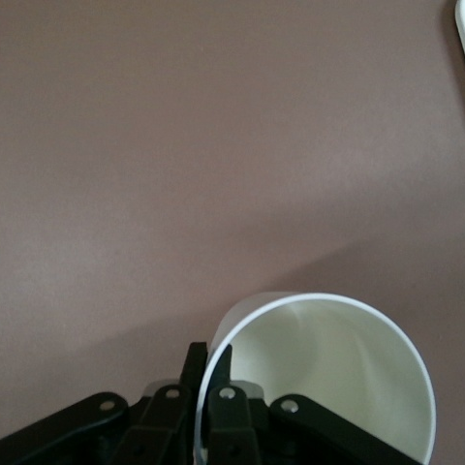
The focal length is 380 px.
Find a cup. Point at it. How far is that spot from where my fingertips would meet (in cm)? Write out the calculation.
Where the fingertips would meet: at (209, 378), depth: about 16.4 cm
Cup: at (327, 348), depth: about 19.1 cm
Forward = object depth - fingertip depth = 19.1 - 16.4 = 2.7 cm
Right of the fingertips: about 5.9 cm
Down from the fingertips: about -0.5 cm
Total distance = sqrt(forward^2 + right^2 + down^2) = sqrt(2.7^2 + 5.9^2 + (-0.5)^2) = 6.5 cm
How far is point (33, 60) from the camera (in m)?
0.29
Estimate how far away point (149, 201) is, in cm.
29.6
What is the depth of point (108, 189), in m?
0.29
